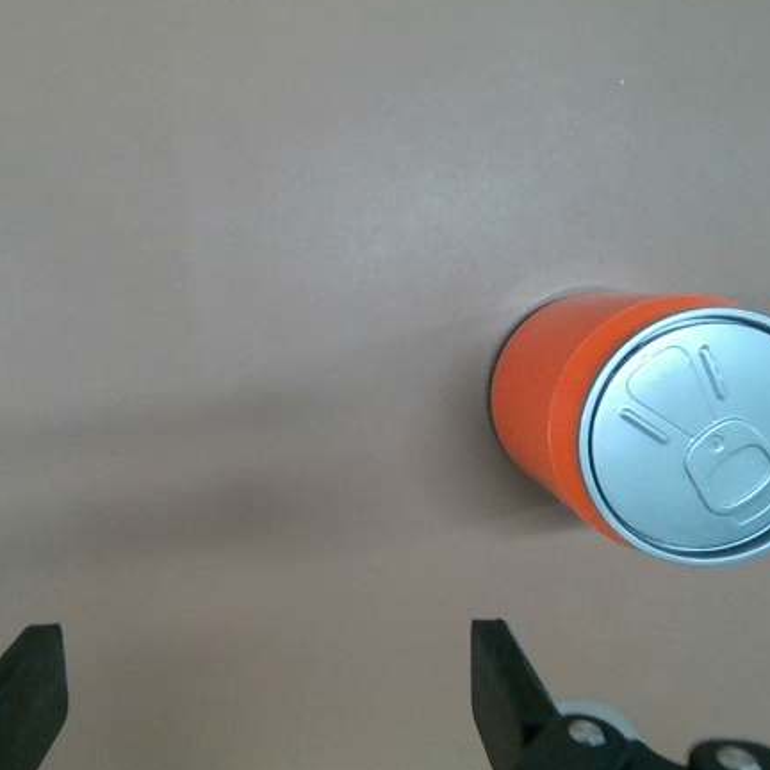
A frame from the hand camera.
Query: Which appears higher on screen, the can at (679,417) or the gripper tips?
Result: In the shot, the can at (679,417) appears higher than the gripper tips.
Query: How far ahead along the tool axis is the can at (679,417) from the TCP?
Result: 0.264 m forward.
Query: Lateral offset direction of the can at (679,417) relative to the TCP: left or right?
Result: I'm going with right.
